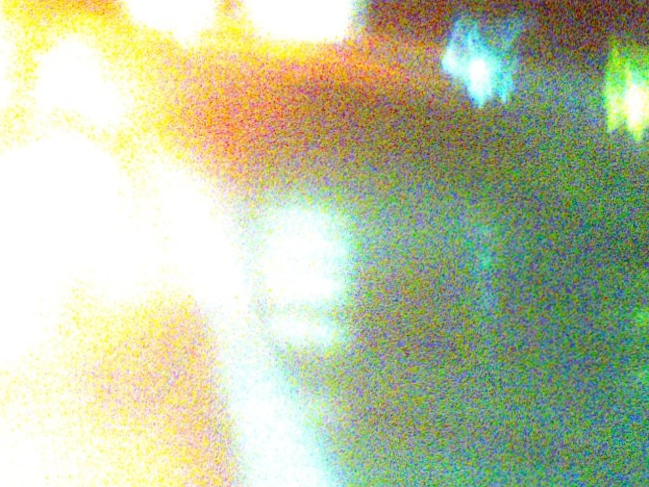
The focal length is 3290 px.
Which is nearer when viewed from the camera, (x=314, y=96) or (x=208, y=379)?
(x=208, y=379)

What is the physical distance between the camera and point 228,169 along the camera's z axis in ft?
237

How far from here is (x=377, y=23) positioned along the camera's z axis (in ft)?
206

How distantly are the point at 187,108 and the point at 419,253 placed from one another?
34.2 feet

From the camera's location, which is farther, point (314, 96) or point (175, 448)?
point (314, 96)

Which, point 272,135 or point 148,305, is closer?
point 148,305

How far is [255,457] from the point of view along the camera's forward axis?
1331cm

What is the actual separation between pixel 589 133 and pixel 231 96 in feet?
97.8

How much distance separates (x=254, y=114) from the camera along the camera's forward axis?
62.7m

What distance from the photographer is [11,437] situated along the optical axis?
1407cm

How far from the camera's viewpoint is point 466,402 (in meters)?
15.0

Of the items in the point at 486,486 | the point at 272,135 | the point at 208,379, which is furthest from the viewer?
the point at 272,135

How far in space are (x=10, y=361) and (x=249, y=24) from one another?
190ft

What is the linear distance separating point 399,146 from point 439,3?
2.80 m

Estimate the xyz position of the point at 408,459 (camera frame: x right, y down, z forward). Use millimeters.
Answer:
(326, 844, 13074)

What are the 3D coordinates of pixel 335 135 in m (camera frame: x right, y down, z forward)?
(0.20, -2.04, 62.67)

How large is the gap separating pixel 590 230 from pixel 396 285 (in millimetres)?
29889

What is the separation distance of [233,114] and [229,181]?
383 inches

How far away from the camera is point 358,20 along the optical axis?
2470 inches

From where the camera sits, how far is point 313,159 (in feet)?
205

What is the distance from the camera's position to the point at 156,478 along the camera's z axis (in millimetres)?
12889

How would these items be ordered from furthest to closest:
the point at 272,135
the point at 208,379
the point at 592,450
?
the point at 272,135 → the point at 208,379 → the point at 592,450

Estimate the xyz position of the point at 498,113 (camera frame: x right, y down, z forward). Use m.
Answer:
(2.28, -1.70, 43.45)
